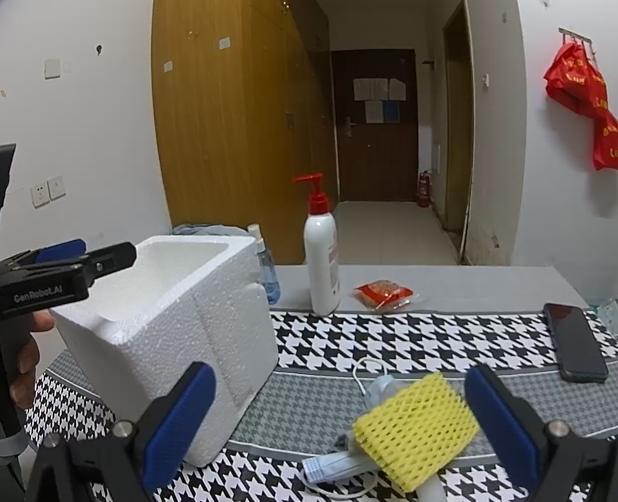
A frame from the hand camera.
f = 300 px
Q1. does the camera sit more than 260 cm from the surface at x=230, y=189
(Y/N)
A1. N.

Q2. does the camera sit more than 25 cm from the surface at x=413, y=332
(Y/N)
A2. Y.

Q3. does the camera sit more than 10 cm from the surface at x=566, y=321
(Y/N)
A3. Y.

